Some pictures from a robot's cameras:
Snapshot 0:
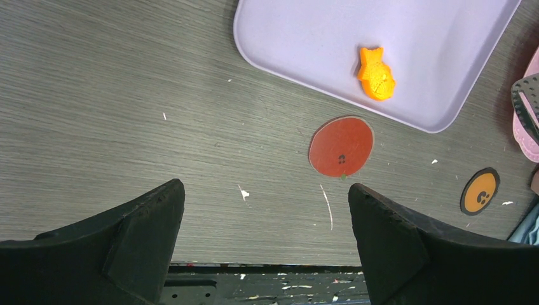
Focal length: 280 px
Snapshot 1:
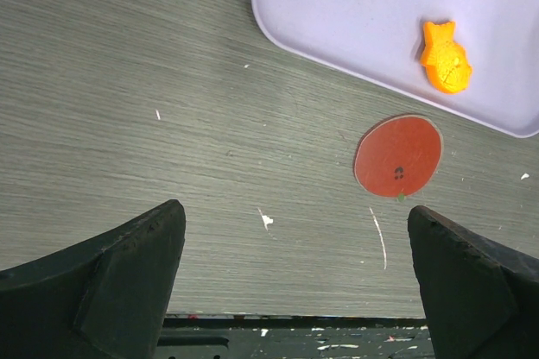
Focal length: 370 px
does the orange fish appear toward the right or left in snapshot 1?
Right.

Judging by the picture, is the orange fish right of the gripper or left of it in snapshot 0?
Right.

